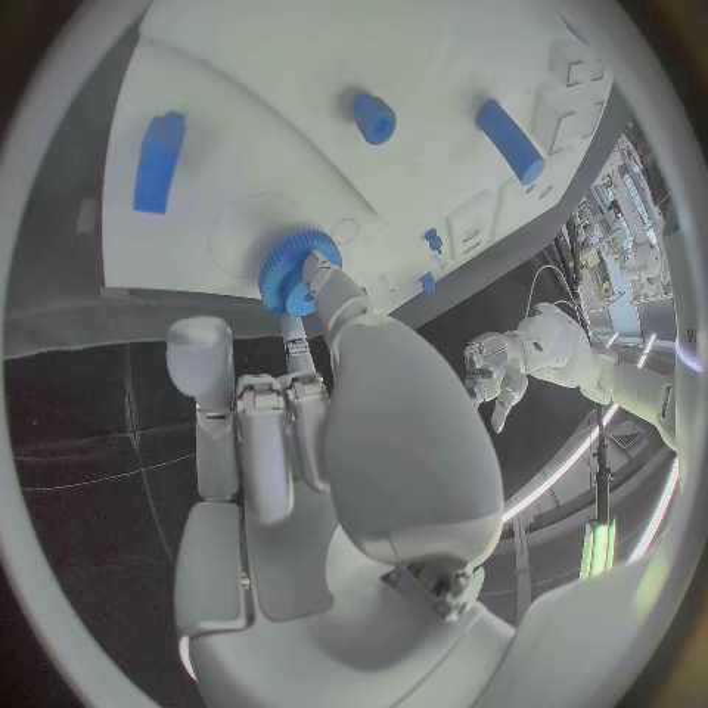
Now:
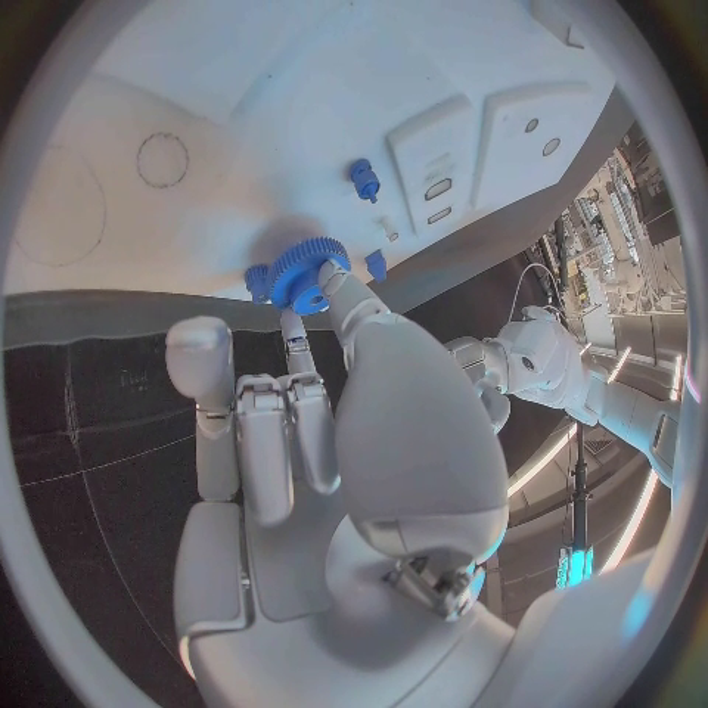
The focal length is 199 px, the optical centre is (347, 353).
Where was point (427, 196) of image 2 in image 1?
[464, 241]
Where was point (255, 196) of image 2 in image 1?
[377, 251]
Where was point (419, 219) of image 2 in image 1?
[458, 252]
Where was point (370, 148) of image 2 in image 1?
[438, 223]
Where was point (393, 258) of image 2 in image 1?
[438, 276]
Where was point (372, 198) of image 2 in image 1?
[439, 252]
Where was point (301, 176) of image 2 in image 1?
[402, 240]
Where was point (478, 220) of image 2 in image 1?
[498, 242]
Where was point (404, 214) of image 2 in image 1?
[449, 250]
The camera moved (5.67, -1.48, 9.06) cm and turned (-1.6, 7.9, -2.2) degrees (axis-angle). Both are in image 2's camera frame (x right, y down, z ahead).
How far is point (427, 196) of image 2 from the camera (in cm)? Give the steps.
In image 1: (464, 241)
Lens distortion: too large to triangulate
Estimated depth ≈ 12.8 cm
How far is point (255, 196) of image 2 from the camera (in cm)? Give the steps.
In image 1: (377, 251)
Lens distortion: too large to triangulate
Estimated depth ≈ 8.8 cm
